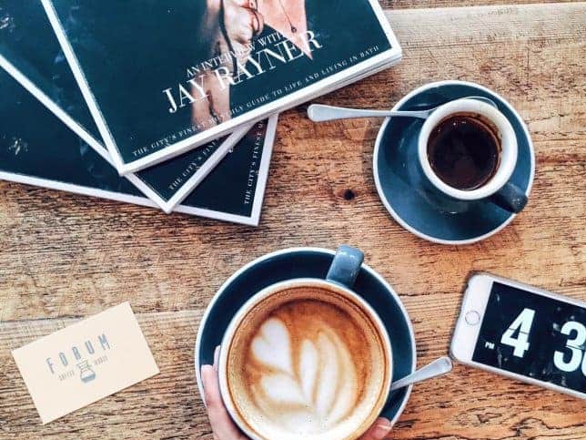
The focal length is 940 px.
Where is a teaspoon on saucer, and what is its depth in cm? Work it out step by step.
Position in the image: (361, 112)
Edge pixels: (308, 114), (496, 107)
Apparent size = sqrt((496 - 308)^2 + (114 - 107)^2) = 188 px
True size ≈ 12.7 cm
Distance = focal length * true size / apparent size = 940 * 12.7 / 188 = 63.5 cm
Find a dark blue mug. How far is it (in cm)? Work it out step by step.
Position in the image: (500, 177)
Edge pixels: (458, 99), (481, 199)
Apparent size = sqrt((481 - 458)^2 + (199 - 99)^2) = 103 px
True size ≈ 6.7 cm
Distance = focal length * true size / apparent size = 940 * 6.7 / 103 = 61.1 cm
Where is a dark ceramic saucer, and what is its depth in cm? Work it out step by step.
Position in the image: (409, 172)
Edge pixels: (413, 92), (466, 243)
Apparent size = sqrt((466 - 413)^2 + (243 - 92)^2) = 160 px
True size ≈ 11.1 cm
Distance = focal length * true size / apparent size = 940 * 11.1 / 160 = 65.2 cm
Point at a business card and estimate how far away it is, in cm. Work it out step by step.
Position in the image: (85, 362)
Edge pixels: (28, 387), (143, 336)
Apparent size = sqrt((143 - 28)^2 + (387 - 336)^2) = 126 px
True size ≈ 8.8 cm
Distance = focal length * true size / apparent size = 940 * 8.8 / 126 = 65.7 cm
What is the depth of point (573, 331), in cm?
67.3
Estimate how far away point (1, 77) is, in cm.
64.5
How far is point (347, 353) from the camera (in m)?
0.648
